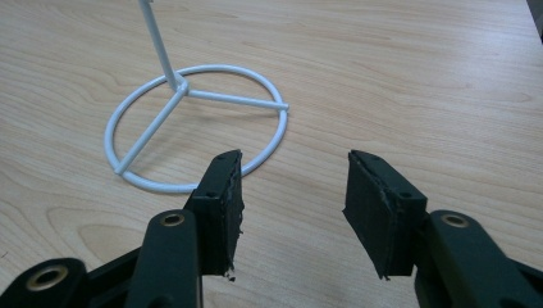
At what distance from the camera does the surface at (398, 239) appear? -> 2.9 in.
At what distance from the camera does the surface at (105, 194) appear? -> 6.8 in.
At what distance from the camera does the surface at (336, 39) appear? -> 11.1 in.
